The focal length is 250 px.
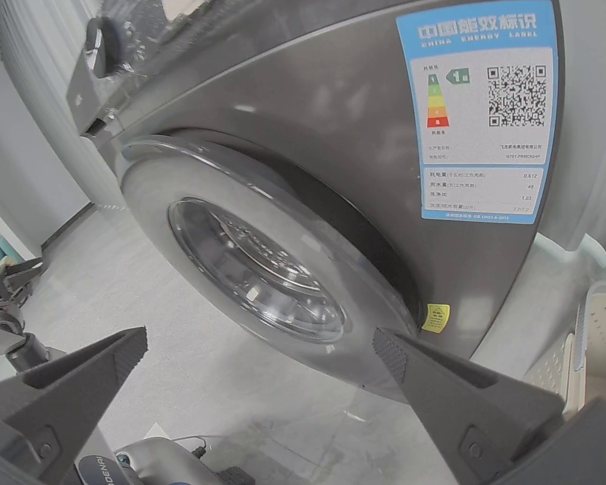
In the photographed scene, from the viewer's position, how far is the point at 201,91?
0.139m

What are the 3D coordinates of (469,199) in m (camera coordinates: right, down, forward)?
(0.090, -0.020, 0.120)

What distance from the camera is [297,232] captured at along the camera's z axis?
14.3 centimetres

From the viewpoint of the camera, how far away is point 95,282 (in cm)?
134.0

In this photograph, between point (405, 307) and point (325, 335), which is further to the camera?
point (325, 335)

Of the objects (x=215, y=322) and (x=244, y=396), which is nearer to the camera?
(x=244, y=396)

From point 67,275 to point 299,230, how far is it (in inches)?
98.46

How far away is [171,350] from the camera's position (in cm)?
82.6

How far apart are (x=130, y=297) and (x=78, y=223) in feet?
9.143

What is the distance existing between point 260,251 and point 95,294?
1474 millimetres

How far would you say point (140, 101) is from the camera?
0.172m

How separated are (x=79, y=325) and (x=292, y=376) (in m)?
1.317

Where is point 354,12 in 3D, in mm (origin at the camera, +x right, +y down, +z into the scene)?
(26, -92, 75)

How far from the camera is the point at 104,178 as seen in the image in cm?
181.7

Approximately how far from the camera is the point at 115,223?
6.544 ft

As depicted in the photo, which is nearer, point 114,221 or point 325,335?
point 325,335

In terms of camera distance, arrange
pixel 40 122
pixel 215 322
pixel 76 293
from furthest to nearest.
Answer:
pixel 40 122 → pixel 76 293 → pixel 215 322

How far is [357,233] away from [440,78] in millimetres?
105

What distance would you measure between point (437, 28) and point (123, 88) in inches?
9.79

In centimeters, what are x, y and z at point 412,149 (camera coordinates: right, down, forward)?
(5.6, -4.5, 11.5)

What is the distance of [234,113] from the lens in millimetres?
144

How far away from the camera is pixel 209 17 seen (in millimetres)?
91

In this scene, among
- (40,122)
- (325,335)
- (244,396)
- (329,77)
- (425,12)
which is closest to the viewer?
(425,12)
